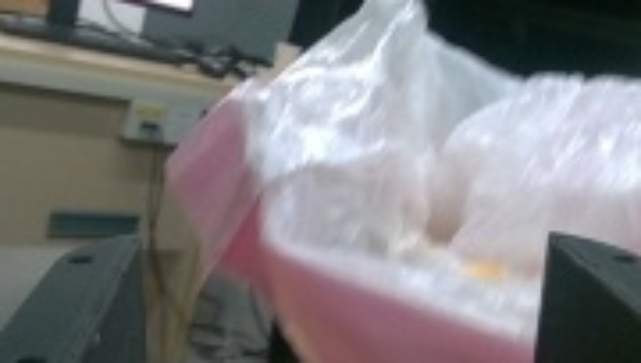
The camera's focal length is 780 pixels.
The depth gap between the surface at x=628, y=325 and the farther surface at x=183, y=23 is 2.1 meters.
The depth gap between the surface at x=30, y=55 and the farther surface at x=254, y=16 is 3.2 meters.
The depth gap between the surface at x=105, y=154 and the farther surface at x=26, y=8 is 0.4 meters.
